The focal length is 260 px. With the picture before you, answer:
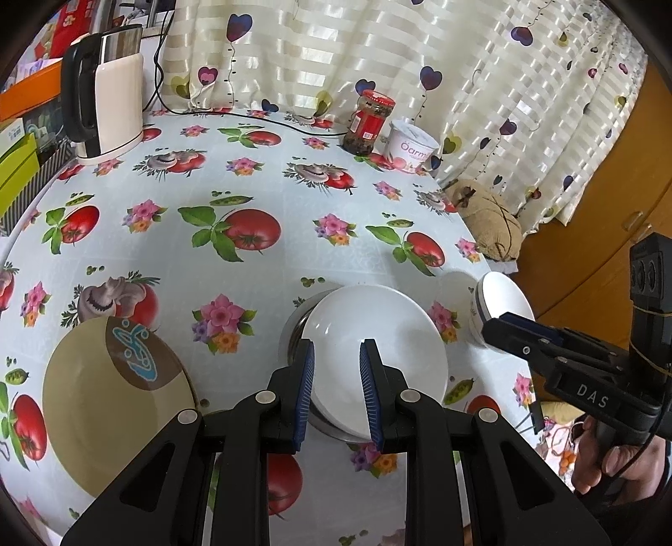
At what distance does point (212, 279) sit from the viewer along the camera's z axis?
0.753 ft

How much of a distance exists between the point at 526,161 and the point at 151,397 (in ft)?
3.522

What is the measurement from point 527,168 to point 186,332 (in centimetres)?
103.2

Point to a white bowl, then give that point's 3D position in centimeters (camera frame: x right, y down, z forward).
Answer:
[406, 339], at (5.1, 4.1, 17.6)

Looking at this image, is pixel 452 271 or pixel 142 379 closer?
pixel 142 379

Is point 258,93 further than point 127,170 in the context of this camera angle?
Yes

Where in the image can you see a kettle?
[109, 92]

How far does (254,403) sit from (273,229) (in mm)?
243

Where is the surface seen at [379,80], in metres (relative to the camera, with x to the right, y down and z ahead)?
(0.100, -0.439, 0.432)

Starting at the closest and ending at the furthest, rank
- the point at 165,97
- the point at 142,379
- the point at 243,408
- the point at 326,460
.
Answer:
the point at 243,408 < the point at 142,379 < the point at 326,460 < the point at 165,97

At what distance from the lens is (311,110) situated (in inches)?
19.86

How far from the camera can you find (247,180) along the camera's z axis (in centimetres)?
32.5

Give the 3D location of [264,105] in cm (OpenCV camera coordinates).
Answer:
(-15.9, -40.2, 47.4)

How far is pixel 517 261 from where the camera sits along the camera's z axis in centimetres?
88.9

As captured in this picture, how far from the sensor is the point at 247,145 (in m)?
0.383

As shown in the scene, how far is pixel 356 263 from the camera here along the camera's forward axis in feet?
0.981

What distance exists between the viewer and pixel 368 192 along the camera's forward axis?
0.398 metres

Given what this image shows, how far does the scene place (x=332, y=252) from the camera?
29.7 cm

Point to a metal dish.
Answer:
(293, 331)

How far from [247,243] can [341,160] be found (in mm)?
275
